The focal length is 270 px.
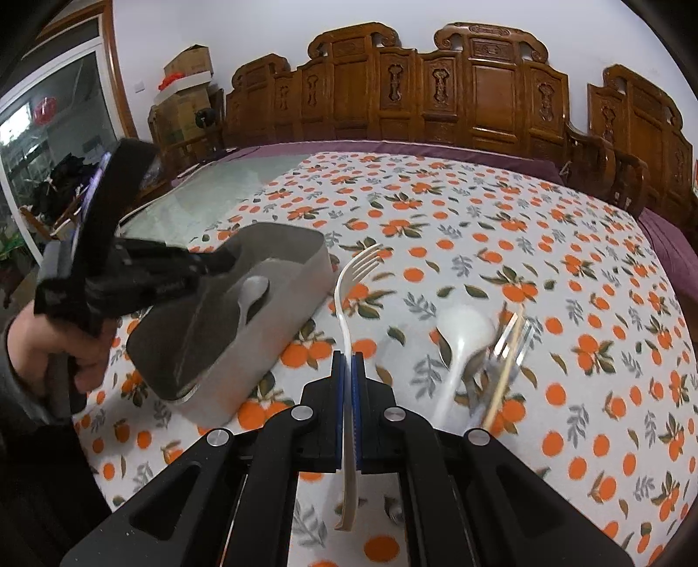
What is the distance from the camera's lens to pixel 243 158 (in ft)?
4.40

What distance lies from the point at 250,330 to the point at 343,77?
4.757ft

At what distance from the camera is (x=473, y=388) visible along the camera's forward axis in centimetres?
17.9

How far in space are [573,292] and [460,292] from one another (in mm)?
145

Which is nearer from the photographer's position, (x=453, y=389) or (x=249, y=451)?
(x=249, y=451)

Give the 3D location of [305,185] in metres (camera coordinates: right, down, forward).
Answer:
(-0.083, -0.217, 0.503)

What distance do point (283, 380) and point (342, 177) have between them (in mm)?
432

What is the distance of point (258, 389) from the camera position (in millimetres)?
205

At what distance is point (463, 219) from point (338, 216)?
0.18 m

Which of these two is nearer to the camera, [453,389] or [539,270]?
[453,389]

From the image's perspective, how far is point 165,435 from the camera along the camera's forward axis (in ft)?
0.57

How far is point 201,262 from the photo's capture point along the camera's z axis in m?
0.19

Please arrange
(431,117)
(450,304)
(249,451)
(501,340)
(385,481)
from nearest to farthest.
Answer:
(249,451) → (385,481) → (501,340) → (450,304) → (431,117)

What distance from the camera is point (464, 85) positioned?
82.5 centimetres

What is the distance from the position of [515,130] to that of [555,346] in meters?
1.10

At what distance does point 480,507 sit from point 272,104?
6.093 feet

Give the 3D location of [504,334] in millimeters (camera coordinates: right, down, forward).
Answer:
(135, 35, 201)

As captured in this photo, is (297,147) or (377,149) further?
(297,147)

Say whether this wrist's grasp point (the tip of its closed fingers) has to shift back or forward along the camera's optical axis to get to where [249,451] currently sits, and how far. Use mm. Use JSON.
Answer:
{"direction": "back", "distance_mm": 62}

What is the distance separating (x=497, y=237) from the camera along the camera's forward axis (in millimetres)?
308

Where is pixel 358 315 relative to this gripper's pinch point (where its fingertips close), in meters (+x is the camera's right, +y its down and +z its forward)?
(0.009, -0.017, 0.120)

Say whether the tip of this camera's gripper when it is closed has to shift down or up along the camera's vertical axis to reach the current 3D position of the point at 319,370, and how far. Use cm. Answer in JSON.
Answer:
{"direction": "down", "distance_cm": 2.6}

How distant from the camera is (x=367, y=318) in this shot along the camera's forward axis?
24.5cm

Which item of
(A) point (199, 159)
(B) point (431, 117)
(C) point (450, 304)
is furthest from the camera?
(A) point (199, 159)

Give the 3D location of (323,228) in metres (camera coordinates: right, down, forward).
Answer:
(-0.033, -0.091, 0.364)

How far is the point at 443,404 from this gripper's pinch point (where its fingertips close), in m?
0.09

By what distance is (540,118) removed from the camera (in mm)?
722
